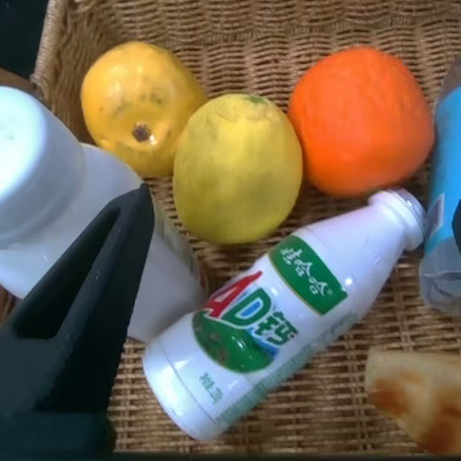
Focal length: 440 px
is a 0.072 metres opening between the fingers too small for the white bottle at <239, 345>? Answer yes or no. no
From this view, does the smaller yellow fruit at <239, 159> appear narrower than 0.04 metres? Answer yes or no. no
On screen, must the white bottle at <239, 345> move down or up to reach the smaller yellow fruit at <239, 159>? up
